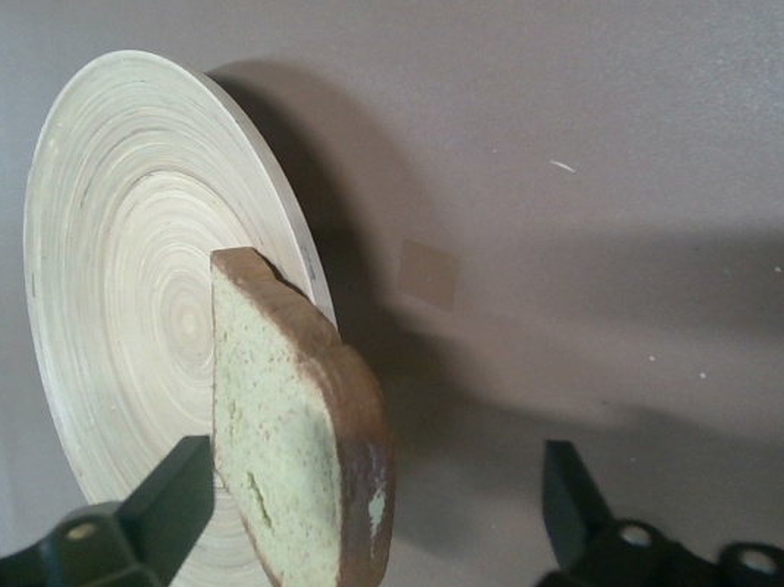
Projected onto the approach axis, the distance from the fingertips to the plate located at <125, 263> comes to 0.202 m.
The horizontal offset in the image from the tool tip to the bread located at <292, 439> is 0.033 m to the left.
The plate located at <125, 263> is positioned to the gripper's left.
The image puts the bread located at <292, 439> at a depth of 0.194 m.
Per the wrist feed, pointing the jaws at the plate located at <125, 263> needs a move up.
